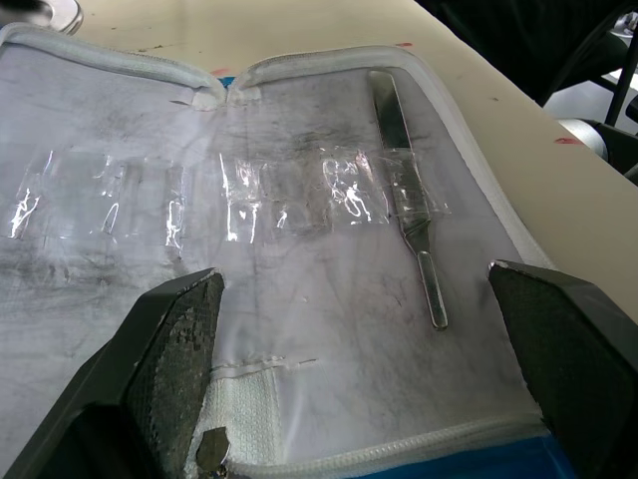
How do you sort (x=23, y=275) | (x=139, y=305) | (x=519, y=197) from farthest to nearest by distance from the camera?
(x=519, y=197) > (x=23, y=275) > (x=139, y=305)

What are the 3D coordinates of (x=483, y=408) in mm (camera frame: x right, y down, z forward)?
(34, 36, 82)

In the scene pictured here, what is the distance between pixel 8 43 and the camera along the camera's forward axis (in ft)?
0.440

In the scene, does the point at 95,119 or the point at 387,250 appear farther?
the point at 95,119

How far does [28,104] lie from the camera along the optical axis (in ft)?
0.435

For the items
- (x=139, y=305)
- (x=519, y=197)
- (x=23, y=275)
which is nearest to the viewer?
(x=139, y=305)

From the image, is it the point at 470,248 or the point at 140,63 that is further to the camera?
the point at 140,63

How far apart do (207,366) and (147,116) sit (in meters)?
0.100

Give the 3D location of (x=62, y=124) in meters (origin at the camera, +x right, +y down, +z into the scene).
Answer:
(-0.090, -0.039, 0.134)

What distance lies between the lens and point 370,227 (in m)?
0.116

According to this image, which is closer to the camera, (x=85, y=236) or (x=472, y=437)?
(x=472, y=437)

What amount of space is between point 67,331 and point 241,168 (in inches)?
2.73

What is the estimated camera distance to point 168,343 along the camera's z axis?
6.7cm

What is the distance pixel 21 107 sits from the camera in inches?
5.18

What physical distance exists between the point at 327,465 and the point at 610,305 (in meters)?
0.060

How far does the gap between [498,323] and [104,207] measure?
0.116 metres

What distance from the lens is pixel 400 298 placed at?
0.101 m

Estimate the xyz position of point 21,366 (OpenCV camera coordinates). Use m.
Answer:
(-0.068, 0.029, 0.087)

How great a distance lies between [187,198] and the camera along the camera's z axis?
0.404 feet

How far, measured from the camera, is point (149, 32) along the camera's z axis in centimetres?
23.6

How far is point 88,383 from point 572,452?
82 mm

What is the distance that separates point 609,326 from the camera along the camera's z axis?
0.208 feet

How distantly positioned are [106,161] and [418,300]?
11.1 centimetres
